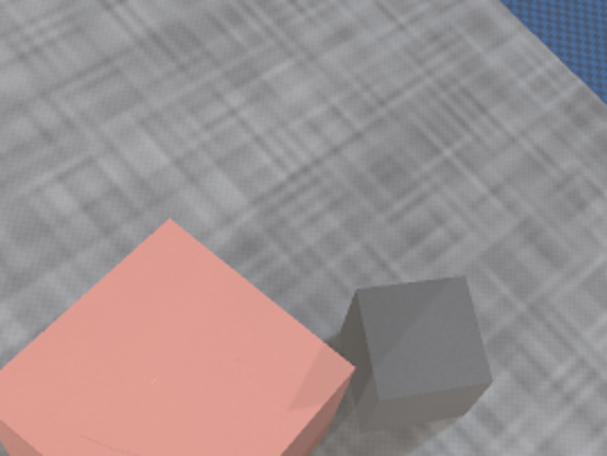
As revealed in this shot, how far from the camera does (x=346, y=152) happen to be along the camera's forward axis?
8.89 inches

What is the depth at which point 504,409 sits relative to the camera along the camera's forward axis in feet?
0.658

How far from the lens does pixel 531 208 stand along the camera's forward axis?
0.224 meters

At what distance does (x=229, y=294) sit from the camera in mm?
163

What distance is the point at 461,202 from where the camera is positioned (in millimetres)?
223

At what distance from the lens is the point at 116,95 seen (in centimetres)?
22.6

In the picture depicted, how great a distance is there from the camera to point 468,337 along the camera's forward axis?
0.183m

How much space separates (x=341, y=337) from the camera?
204 millimetres
